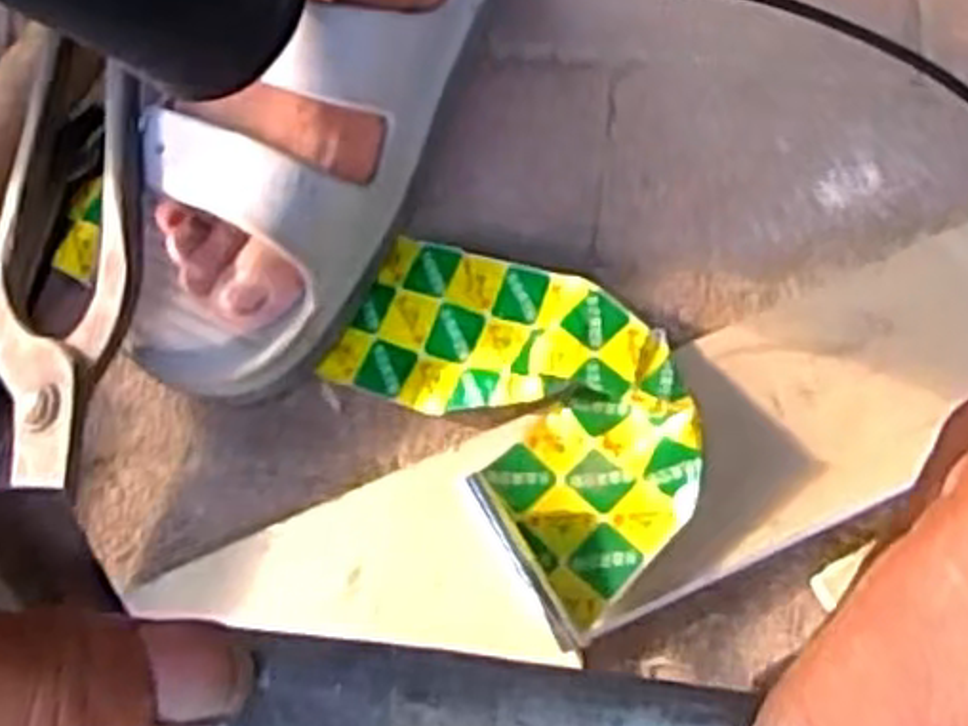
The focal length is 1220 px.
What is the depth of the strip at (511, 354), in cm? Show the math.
Edges: (393, 244), (669, 542)
True span ≈ 15.8 cm
Span in the image = √((669 - 393)² + (542 - 244)²) = 406 px
Distance = focal length · true span / span in the image = 1220 · 15.8 / 406 = 47.5 cm
